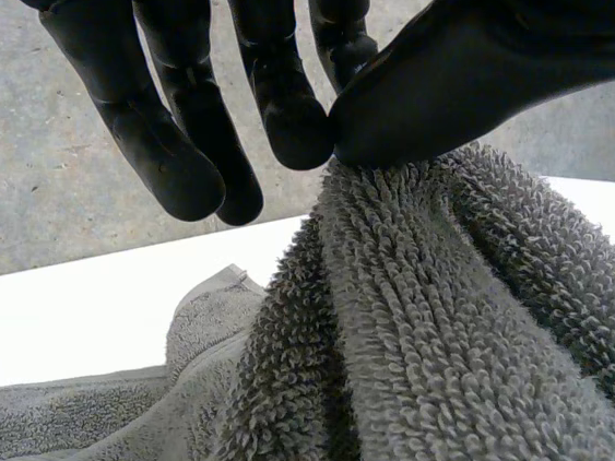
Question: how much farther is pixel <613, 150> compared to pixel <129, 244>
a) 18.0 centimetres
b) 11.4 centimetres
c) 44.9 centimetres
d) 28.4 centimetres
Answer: c

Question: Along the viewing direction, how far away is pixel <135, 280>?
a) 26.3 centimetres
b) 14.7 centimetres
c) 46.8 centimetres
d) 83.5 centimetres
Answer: c

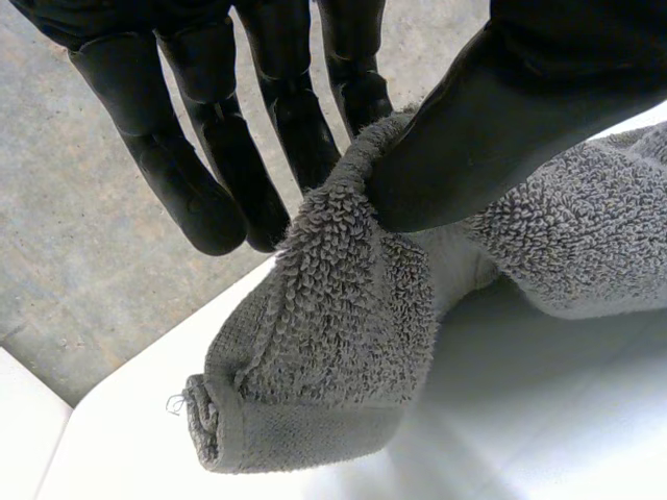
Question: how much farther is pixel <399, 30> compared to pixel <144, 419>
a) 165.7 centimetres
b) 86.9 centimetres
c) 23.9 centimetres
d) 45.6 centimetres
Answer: c

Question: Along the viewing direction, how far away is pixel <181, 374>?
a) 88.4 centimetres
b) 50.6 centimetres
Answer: b

